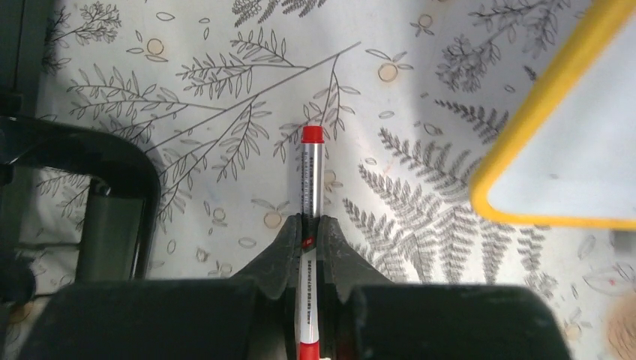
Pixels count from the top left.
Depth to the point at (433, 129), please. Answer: 15.2 cm
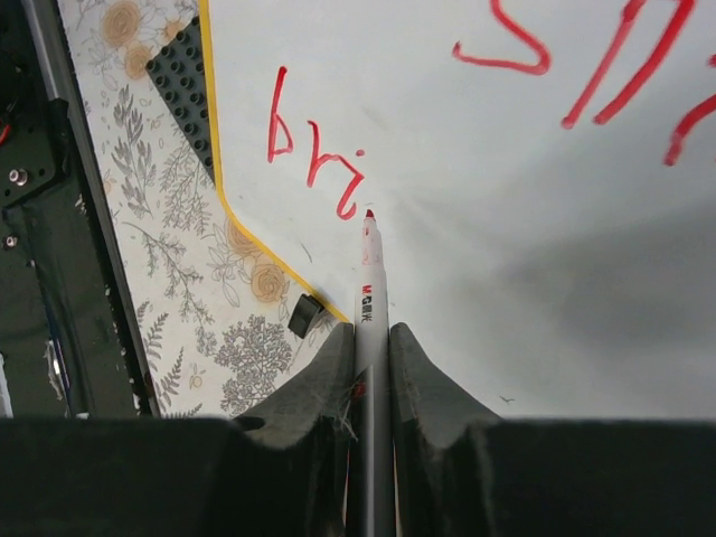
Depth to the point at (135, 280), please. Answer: 37.7 cm
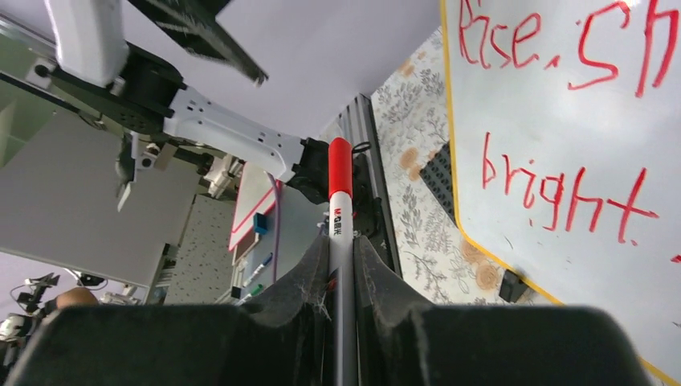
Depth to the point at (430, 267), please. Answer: 44.7 cm
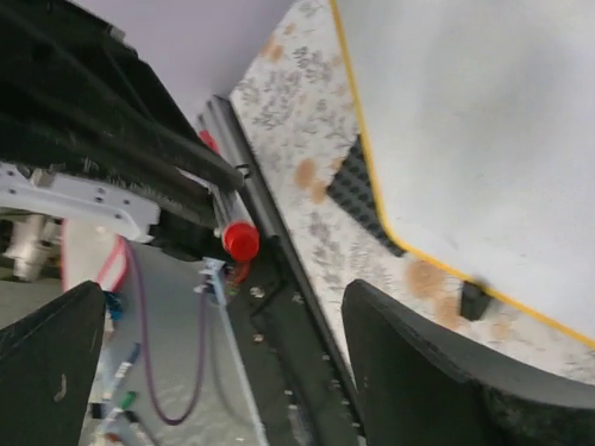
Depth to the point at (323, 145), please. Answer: 61.6 cm
